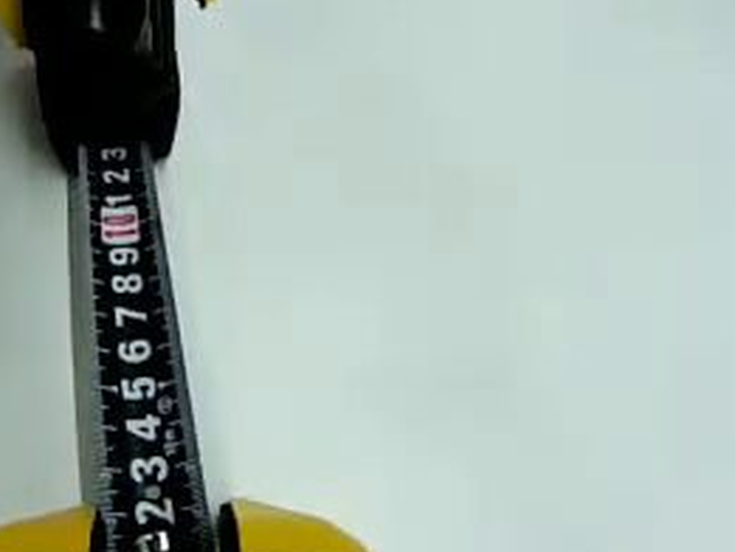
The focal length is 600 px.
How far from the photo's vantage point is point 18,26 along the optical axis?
15.6 centimetres

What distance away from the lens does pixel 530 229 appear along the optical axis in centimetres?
21.4

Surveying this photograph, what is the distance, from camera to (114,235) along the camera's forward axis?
0.152 meters

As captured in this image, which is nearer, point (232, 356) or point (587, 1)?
point (232, 356)

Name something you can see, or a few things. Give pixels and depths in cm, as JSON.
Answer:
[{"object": "case", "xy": [97, 12], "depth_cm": 14.2}, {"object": "blade", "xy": [122, 297], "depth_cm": 14.2}]

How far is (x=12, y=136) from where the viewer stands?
0.178 m

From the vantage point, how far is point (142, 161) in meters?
0.170

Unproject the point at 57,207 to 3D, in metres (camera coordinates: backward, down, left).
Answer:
(-0.167, -0.021, 0.096)

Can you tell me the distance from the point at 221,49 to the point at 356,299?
5.13 inches

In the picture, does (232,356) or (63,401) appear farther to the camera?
(232,356)

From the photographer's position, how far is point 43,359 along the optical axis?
0.138 meters

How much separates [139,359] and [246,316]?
0.123ft

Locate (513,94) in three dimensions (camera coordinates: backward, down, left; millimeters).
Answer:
(-265, -81, -72)

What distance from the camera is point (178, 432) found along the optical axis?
0.126m

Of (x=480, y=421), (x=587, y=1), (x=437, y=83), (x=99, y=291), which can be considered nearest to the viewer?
(x=99, y=291)

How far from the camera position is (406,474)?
15.0 cm

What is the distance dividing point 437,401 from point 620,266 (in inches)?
4.00

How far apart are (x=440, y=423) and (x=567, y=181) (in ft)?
0.411
